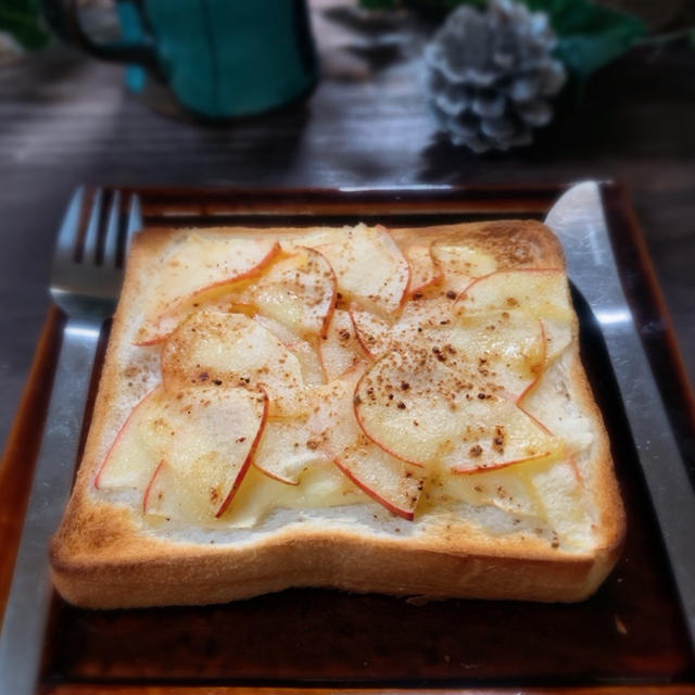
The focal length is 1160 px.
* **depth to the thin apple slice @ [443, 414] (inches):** 10.6
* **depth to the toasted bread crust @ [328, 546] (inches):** 10.4
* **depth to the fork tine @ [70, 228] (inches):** 13.4
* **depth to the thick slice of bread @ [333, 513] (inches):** 10.6
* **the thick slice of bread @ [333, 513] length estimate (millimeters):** 120
